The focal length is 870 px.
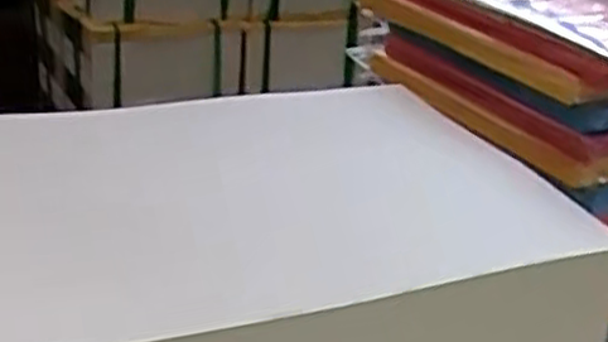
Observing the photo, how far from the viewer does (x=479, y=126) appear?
2.368 ft

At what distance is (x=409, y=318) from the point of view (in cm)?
43.2

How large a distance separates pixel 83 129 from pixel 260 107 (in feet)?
0.43

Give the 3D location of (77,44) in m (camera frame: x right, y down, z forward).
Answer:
(-0.584, -0.325, 2.292)

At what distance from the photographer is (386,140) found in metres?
0.68

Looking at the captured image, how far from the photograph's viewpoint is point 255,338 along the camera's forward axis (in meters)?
0.40

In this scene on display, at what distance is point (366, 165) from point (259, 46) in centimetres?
141.6

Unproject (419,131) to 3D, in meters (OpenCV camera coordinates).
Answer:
(0.090, -0.030, 0.676)

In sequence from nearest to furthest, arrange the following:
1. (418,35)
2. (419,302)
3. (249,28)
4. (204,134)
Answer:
(419,302), (204,134), (418,35), (249,28)

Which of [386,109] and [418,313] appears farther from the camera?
[386,109]

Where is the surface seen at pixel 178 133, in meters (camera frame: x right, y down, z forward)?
(-0.093, -0.028, 0.656)

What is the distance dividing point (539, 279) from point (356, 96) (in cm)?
26.1

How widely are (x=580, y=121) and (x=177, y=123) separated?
29.1 centimetres

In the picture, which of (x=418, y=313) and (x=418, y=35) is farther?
(x=418, y=35)

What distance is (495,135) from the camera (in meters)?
0.72

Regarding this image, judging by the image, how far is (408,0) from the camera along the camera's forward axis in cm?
75.2

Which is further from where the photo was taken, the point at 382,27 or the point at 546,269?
the point at 382,27

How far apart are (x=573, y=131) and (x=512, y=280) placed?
0.20m

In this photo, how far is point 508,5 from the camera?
2.247ft

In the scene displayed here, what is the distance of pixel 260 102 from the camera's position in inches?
25.74

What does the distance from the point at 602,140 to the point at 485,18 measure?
0.16m

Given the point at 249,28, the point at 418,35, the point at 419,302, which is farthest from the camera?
the point at 249,28

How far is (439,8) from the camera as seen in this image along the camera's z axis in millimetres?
741
